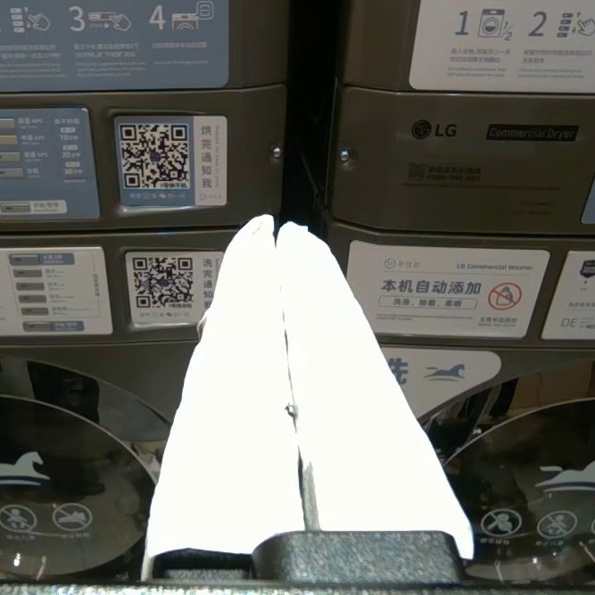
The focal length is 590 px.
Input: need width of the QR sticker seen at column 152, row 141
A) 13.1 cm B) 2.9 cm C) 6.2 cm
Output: C) 6.2 cm
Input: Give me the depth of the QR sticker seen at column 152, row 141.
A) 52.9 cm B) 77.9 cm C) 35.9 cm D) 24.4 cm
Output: A) 52.9 cm
